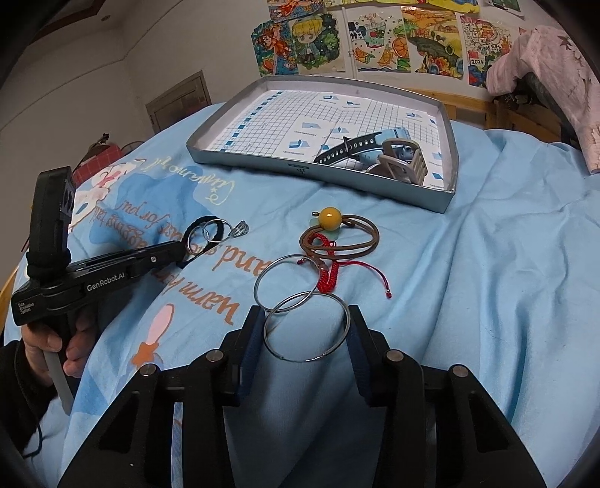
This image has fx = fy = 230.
which is nearer, the point at (226, 99) or the point at (183, 281)
Answer:
The point at (183, 281)
How far off is the point at (192, 191) from the point at (327, 257)?
Answer:
Roughly 0.202 m
I need the depth offset of the point at (192, 191) relative to the point at (327, 257), please.
Answer:
Roughly 0.107 m
What depth would a depth sensor at the camera report for the point at (326, 99)?
Answer:
Roughly 0.334 m
Measure the point at (225, 324) to the point at (226, 99), straight line.
Answer:
Roughly 1.625 m
what depth is the point at (381, 303) at
Answer:
Roughly 0.124 m
